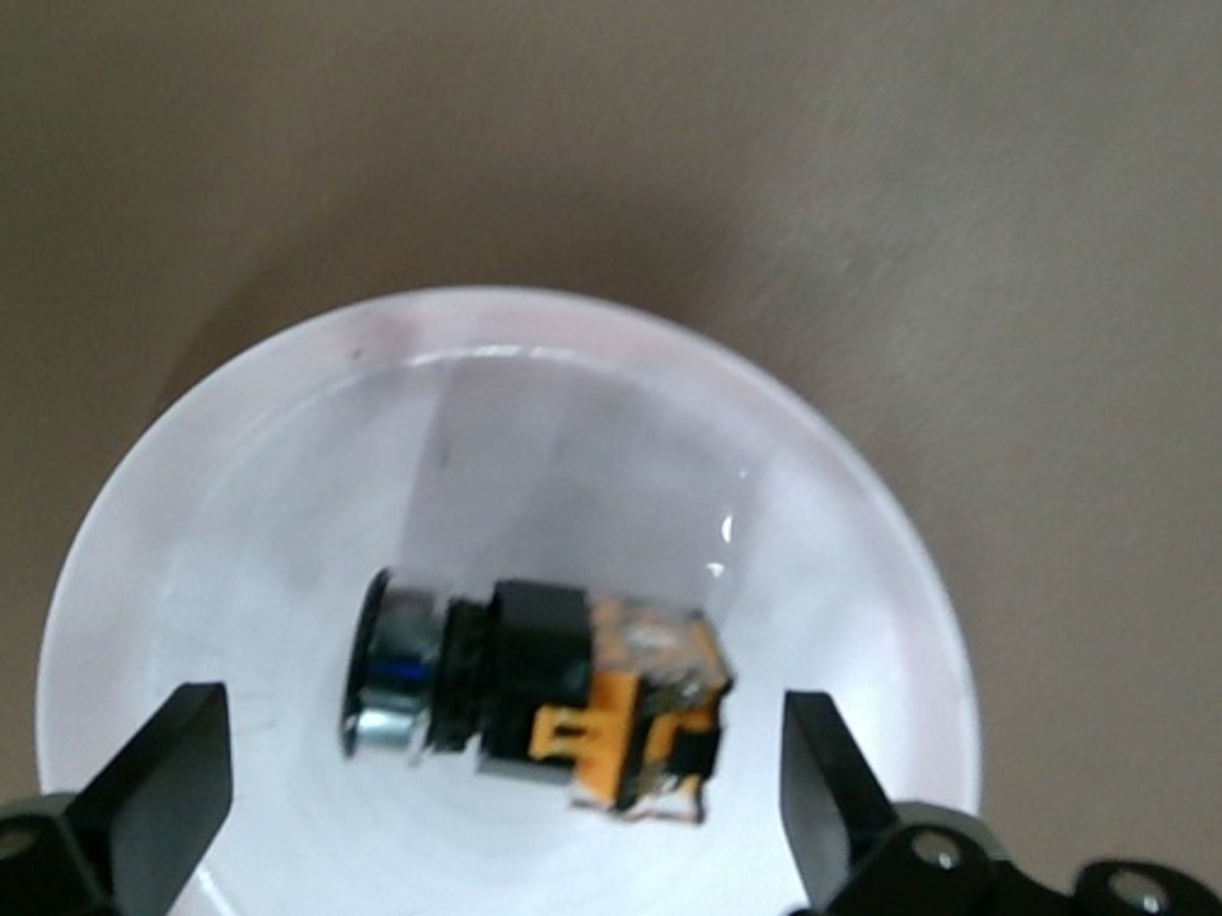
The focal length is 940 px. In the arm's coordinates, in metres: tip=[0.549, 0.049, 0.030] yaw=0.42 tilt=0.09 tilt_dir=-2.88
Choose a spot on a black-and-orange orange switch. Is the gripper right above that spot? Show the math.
Black-and-orange orange switch: pixel (545, 693)
Where the gripper would land: (515, 712)
Offset right in the image ≈ 0.005 m
Offset up in the image ≈ 0.003 m
Image right, in the arm's axes = (cos(yaw), sin(yaw)) = (cos(0.42), sin(0.42)) = (0.913, 0.408)
Image up, in the arm's axes = (-sin(yaw), cos(yaw)) = (-0.408, 0.913)
Move = offset right × image right + offset up × image up = 0.005 × (0.913, 0.408) + 0.003 × (-0.408, 0.913) = (0.003, 0.005) m
New position = tip + move = (0.549, 0.049) + (0.003, 0.005) = (0.552, 0.054) m
Length of the move = √(0.003² + 0.005²) = 0.006 m
Lined up (within 0.02 m)? 0.006 < 0.02, so yes
